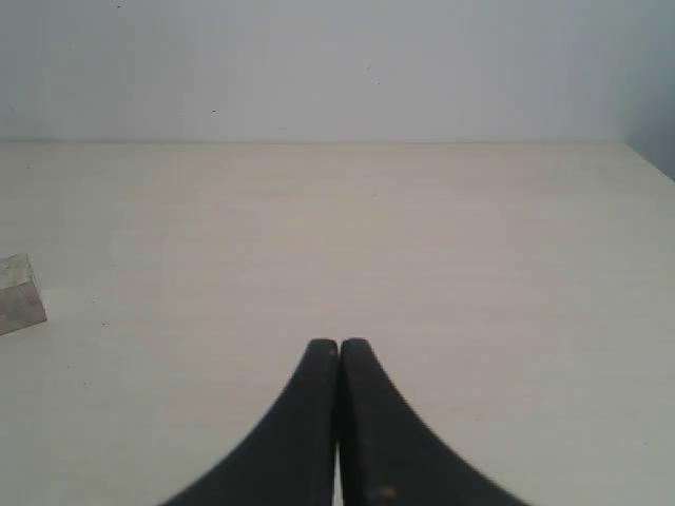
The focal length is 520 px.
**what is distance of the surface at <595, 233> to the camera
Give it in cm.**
About 51.2 centimeters.

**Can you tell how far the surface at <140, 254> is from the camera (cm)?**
About 47.0 centimeters.

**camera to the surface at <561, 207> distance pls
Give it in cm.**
About 55.5 centimeters.

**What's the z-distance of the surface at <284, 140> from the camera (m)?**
About 0.687 meters.

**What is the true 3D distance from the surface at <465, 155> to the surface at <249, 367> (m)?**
About 0.423 meters.

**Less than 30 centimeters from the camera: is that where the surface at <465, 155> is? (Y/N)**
N.

